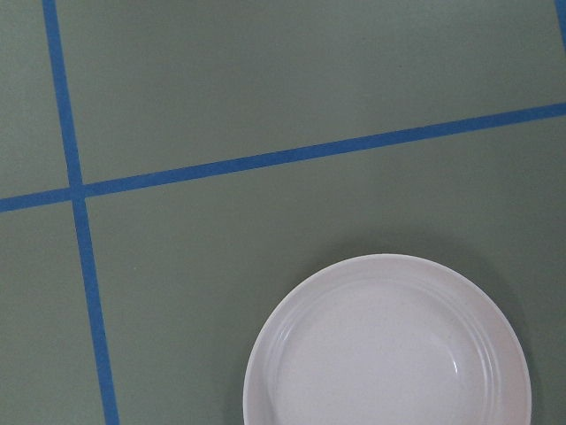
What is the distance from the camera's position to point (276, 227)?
0.317 m

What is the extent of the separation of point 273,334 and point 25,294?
191 millimetres

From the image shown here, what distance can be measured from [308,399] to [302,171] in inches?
6.76

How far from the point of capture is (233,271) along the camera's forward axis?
1.030 feet

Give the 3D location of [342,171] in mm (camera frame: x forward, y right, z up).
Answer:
(320, 47, 33)

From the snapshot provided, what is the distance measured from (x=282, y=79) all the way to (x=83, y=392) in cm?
28.3

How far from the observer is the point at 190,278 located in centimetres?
31.3

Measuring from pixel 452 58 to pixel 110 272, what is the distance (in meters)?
0.315

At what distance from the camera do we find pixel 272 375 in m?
0.300

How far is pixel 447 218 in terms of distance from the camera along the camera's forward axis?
1.049 ft

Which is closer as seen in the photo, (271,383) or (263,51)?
(271,383)

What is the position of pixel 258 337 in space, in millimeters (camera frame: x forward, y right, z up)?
(286, -17, -86)

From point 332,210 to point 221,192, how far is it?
0.284 ft

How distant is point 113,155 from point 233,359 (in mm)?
182

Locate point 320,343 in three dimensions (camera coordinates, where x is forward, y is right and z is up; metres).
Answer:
(0.307, 0.028, -0.096)

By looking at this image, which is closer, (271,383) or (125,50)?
(271,383)

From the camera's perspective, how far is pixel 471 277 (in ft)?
1.041

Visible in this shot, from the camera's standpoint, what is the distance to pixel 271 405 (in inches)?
11.82

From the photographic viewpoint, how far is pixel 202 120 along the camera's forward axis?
0.320m

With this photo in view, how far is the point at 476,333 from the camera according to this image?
304 millimetres
